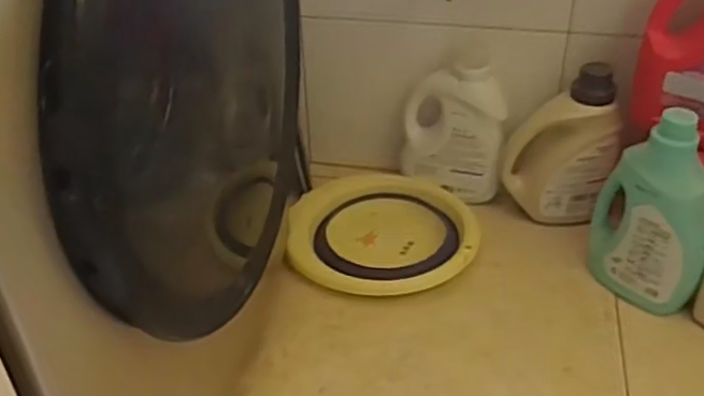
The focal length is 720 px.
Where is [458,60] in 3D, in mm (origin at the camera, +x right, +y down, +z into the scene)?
(174, -226, 1178)

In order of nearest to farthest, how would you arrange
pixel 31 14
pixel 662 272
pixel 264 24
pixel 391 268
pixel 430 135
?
pixel 31 14
pixel 264 24
pixel 662 272
pixel 391 268
pixel 430 135

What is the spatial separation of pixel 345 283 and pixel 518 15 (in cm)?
50.7

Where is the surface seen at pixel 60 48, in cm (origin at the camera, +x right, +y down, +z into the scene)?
(-18.7, -9.6, 46.2)

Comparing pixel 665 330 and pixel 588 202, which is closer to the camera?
pixel 665 330

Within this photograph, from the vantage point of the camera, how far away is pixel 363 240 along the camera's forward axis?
3.940 ft

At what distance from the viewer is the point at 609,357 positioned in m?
1.00

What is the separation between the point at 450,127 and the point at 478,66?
11.5cm

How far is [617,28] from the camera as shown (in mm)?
1157

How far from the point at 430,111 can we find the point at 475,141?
9.7cm

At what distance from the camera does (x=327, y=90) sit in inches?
52.28

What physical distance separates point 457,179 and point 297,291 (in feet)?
1.17

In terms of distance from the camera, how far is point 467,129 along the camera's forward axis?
121.5 cm

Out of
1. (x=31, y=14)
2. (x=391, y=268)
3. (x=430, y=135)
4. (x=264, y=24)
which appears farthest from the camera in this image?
(x=430, y=135)

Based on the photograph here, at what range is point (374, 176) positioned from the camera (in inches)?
49.05

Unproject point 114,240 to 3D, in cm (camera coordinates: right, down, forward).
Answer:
(-17.1, 3.1, 51.6)

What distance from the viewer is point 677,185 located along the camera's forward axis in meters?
0.97

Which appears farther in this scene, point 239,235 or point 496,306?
point 496,306

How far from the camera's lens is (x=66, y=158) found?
0.48 meters

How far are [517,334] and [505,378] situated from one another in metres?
0.09

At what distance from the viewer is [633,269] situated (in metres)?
1.06

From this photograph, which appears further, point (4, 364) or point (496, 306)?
point (496, 306)

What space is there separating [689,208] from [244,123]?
0.61 m
